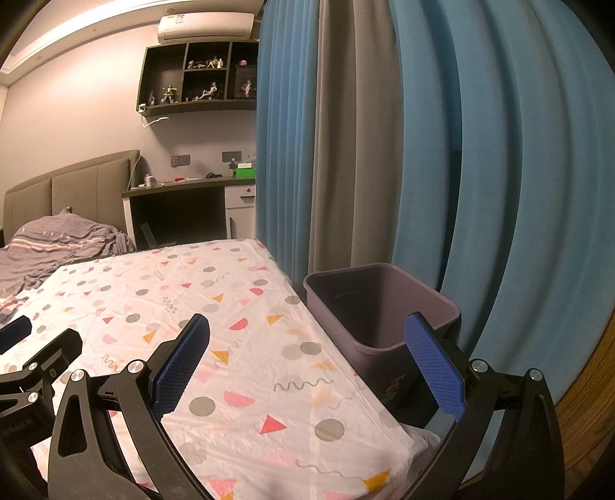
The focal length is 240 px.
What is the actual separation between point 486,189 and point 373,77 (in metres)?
0.337

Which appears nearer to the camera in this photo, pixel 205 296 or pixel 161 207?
pixel 205 296

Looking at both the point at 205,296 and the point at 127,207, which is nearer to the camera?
the point at 205,296

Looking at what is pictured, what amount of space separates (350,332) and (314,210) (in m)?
0.353

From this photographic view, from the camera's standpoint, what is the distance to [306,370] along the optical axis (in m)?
0.272

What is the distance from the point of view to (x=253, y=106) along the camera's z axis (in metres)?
1.647

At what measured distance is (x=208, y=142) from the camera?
5.659 ft

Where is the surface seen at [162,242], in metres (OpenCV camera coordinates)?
(-1.093, -0.065, 1.561)

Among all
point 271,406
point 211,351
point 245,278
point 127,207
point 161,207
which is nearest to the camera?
point 271,406

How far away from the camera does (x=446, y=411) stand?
58 millimetres

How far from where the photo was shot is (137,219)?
1.310 meters

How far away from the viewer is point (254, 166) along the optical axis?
1.708 metres

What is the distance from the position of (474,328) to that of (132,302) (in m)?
0.644

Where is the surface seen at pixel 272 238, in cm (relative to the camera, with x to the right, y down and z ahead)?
(-17.5, -6.6, 121.2)

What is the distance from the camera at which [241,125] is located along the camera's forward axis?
1.779 metres

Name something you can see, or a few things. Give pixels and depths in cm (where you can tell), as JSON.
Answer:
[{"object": "curtains", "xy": [480, 153], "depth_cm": 27.5}, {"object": "ceiling light strip", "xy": [77, 23]}, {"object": "bin", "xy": [368, 307], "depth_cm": 52.7}]

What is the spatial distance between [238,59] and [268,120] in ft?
3.097

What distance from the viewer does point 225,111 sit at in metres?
1.674
